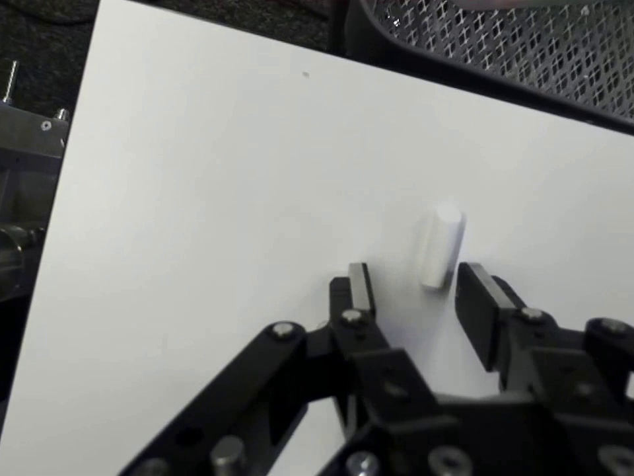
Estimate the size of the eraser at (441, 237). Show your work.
Physical size: about 3.3 cm
Endpoints: (430, 287), (450, 203)
Size in the image = sqrt((450 - 430)^2 + (287 - 203)^2) = 86 px
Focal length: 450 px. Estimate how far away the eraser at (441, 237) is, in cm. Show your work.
Distance from the camera = focal length * physical size / size in the image = 450 * 3.3 / 86 = 17.3 cm
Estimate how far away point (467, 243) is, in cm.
17.1
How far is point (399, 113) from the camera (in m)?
0.168
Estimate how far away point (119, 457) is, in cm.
17.5
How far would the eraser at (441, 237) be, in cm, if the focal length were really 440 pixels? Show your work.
Distance from the camera = focal length * physical size / size in the image = 440 * 3.3 / 86 = 16.9 cm
